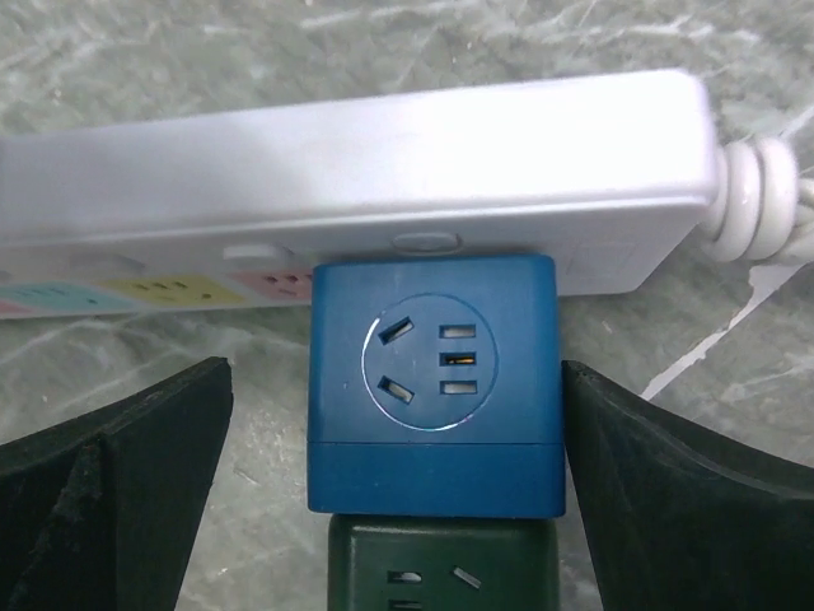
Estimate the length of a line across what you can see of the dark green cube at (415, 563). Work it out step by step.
True size ~ 5.2 cm
Opposite edges: (328, 563), (556, 563)
Size in the image = 556 - 328 = 228 px
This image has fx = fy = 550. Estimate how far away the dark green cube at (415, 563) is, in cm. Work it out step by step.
Distance = focal length * true size / size in the image = 550 * 5.2 / 228 = 12.5 cm
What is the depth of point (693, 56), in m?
0.191
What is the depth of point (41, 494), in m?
0.077
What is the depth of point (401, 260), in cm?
13.0
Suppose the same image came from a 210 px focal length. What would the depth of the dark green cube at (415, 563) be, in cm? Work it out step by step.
Distance = focal length * true size / size in the image = 210 * 5.2 / 228 = 4.8 cm
